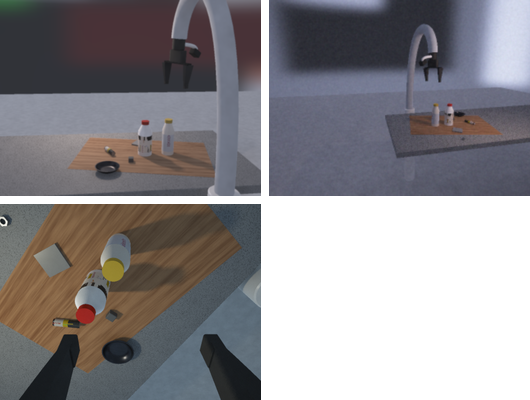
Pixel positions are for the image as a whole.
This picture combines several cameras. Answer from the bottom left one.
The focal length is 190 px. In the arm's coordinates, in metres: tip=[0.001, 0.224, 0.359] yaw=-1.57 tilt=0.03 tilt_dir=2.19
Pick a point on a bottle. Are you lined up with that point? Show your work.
Bottle: pixel (116, 257)
Spot straight below the gripper: (134, 246)
Gap right in the image: about -0.028 m
Gap up in the image: about 0.016 m, after correcting for the viewing angle (in raw pixels, the point is below the landing spot)
Image right, in the arm's axes = (cos(yaw), sin(yaw)) = (cos(-1.57), sin(-1.57)) = (0.001, -1.000)
Image up, in the arm's axes = (-sin(yaw), cos(yaw)) = (1.000, 0.001)
Move = gap right * image right + gap up * image up = -0.028 * (0.001, -1.000) + 0.016 * (1.000, 0.001) = (0.016, 0.028) m
Goal = tip + move = (0.001, 0.224) + (0.016, 0.028) = (0.017, 0.252) m
Length of the move = sqrt(0.016^2 + 0.028^2) = 0.032 m
Lined up (within 0.02 m)? 0.032 >= 0.02, so no
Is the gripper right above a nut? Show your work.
Nut: pixel (1, 221)
Spot straight below the gripper: (134, 246)
Gap right in the image: about -0.254 m
Gap up in the image: about 0.047 m
Image right, in the arm's axes = (cos(yaw), sin(yaw)) = (cos(-1.57), sin(-1.57)) = (0.001, -1.000)
Image up, in the arm's axes = (-sin(yaw), cos(yaw)) = (1.000, 0.001)
Move = gap right * image right + gap up * image up = -0.254 * (0.001, -1.000) + 0.047 * (1.000, 0.001) = (0.047, 0.254) m
Goal = tip + move = (0.001, 0.224) + (0.047, 0.254) = (0.048, 0.478) m
Length of the move = sqrt(0.047^2 + 0.254^2) = 0.258 m
Lined up (within 0.02 m)? 0.258 >= 0.02, so no
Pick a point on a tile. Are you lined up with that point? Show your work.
Tile: pixel (52, 260)
Spot straight below the gripper: (134, 246)
Gap right in the image: about -0.170 m
Gap up in the image: about -0.027 m
Image right, in the arm's axes = (cos(yaw), sin(yaw)) = (cos(-1.57), sin(-1.57)) = (0.001, -1.000)
Image up, in the arm's axes = (-sin(yaw), cos(yaw)) = (1.000, 0.001)
Move = gap right * image right + gap up * image up = -0.170 * (0.001, -1.000) + (-0.027) * (1.000, 0.001) = (-0.027, 0.170) m
Goal = tip + move = (0.001, 0.224) + (-0.027, 0.170) = (-0.026, 0.394) m
Length of the move = sqrt((-0.027)^2 + 0.170^2) = 0.172 m
Lined up (within 0.02 m)? 0.172 >= 0.02, so no
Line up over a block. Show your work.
Block: pixel (111, 315)
Spot straight below the gripper: (134, 246)
Gap right in the image: about -0.052 m
Gap up in the image: about -0.157 m
Image right, in the arm's axes = (cos(yaw), sin(yaw)) = (cos(-1.57), sin(-1.57)) = (0.001, -1.000)
Image up, in the arm's axes = (-sin(yaw), cos(yaw)) = (1.000, 0.001)
Move = gap right * image right + gap up * image up = -0.052 * (0.001, -1.000) + (-0.157) * (1.000, 0.001) = (-0.157, 0.052) m
Goal = tip + move = (0.001, 0.224) + (-0.157, 0.052) = (-0.156, 0.276) m
Length of the move = sqrt((-0.157)^2 + 0.052^2) = 0.165 m
Lined up to begin with (within 0.02 m)? 0.165 >= 0.02, so no
